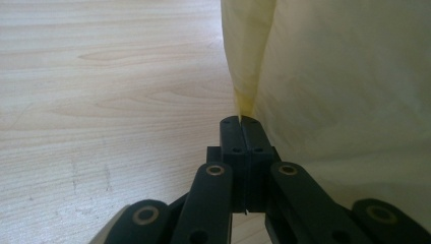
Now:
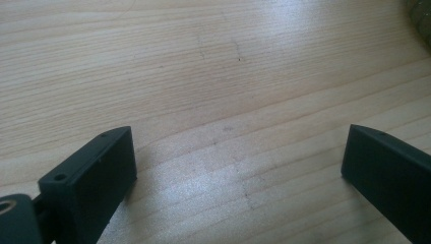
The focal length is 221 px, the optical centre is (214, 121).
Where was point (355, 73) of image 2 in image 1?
hidden
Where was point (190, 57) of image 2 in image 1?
[62, 186]
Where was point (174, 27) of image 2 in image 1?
[53, 152]
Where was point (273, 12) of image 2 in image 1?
[148, 137]
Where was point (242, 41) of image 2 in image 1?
[114, 168]
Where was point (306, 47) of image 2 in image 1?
[167, 174]
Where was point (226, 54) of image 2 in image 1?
[96, 183]
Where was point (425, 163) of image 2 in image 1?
on the gripper
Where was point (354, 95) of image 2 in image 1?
hidden
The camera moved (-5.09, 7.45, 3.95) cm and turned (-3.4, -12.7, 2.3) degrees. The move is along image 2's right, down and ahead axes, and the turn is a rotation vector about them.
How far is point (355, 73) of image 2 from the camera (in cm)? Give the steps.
Same point in image 1: hidden, so can't triangulate
Depth ~ 12.1 cm
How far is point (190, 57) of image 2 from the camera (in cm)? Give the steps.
Same point in image 1: (62, 186)
Lens distortion: small
Corrected for the turn = (62, 186) rotated by (3.4, 12.7, -2.3) degrees = (129, 170)
Shift in y = 170 - 57 = 113 px
Pixels from centre = 170 - 121 = 49 px
Depth = (focal length * move down - pixels from centre * move ahead) / shift = (221 * 7.45 - 49 * 3.95) / 113 = (1646.45 - 193.55) / 113 = 1452.9 / 113 = 12.9 cm
